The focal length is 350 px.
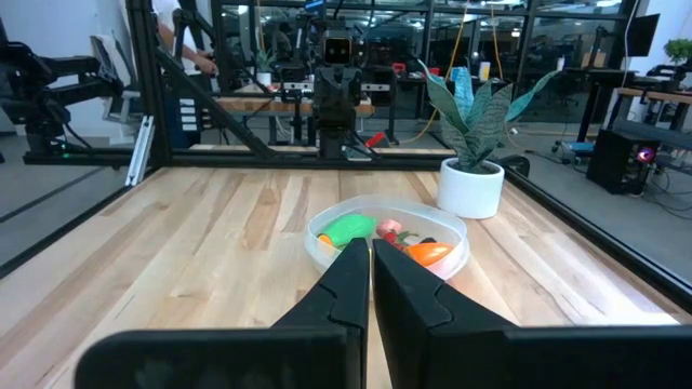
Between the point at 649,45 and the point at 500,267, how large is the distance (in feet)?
12.836

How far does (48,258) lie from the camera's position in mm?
413

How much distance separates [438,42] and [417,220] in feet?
13.487

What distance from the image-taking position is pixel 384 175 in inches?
28.48

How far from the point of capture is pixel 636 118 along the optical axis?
3.242m

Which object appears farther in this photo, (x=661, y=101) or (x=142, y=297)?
(x=661, y=101)

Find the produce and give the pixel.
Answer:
[386,235]

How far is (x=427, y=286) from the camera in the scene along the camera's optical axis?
0.244 feet

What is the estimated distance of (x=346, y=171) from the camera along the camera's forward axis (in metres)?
0.746

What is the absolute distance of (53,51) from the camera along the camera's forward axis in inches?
126.49

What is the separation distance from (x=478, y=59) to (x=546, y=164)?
4.808ft

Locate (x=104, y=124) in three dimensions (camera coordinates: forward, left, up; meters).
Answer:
(3.488, 2.397, 0.679)

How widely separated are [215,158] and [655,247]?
2.538m

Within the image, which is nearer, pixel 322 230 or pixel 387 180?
pixel 322 230

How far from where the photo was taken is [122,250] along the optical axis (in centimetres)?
43.6

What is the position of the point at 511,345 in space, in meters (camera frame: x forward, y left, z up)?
(0.038, -0.018, -0.017)

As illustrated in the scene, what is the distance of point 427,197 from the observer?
0.626 meters

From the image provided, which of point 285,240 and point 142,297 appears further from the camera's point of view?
point 285,240
